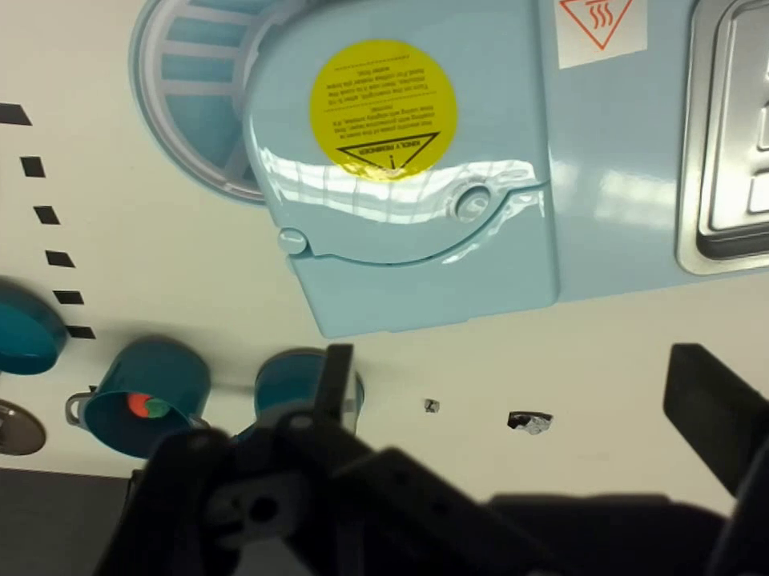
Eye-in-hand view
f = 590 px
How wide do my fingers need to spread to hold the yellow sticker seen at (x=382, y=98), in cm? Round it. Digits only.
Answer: 6
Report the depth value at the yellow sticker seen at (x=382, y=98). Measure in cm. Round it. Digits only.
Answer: 25
